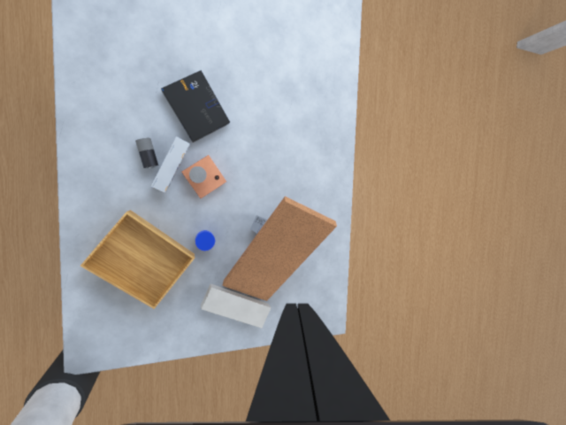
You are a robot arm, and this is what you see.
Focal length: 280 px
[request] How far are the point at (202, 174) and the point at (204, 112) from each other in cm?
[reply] 12
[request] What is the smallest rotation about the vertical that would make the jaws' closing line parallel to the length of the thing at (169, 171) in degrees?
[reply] 64
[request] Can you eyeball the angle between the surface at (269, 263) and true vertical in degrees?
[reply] 53
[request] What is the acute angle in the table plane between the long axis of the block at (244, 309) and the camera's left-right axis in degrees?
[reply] 26
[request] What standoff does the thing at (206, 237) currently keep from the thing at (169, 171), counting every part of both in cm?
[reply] 10
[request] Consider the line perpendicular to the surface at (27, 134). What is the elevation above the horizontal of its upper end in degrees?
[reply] 90
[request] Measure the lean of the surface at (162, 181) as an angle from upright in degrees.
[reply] 90
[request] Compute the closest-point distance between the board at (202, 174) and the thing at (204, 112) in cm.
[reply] 3
